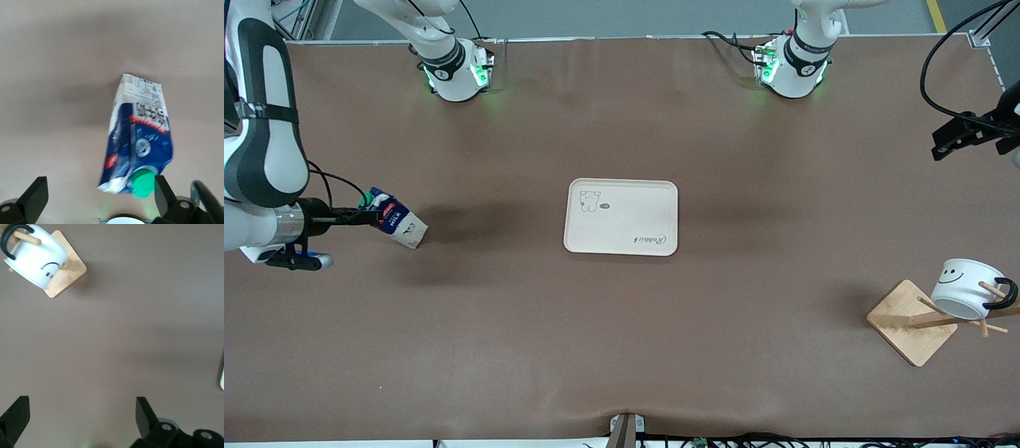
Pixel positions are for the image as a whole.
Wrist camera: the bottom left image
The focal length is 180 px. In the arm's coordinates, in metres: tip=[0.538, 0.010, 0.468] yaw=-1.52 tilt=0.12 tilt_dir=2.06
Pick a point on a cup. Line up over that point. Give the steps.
Cup: pixel (37, 257)
Spot straight below the gripper: (106, 336)
Error right in the image: about -0.110 m
Error up in the image: about 0.185 m
Image right, in the arm's axes = (cos(yaw), sin(yaw)) = (cos(-1.52), sin(-1.52)) = (0.051, -0.999)
Image up, in the arm's axes = (-sin(yaw), cos(yaw)) = (0.999, 0.051)
Move = error right * image right + error up * image up = -0.110 * (0.051, -0.999) + 0.185 * (0.999, 0.051) = (0.179, 0.119) m
Target = tip + move = (0.538, 0.010) + (0.179, 0.119) = (0.717, 0.129) m
Length of the move = sqrt(0.179^2 + 0.119^2) = 0.215 m
Lined up before moving (within 0.02 m)? 0.215 >= 0.02, so no
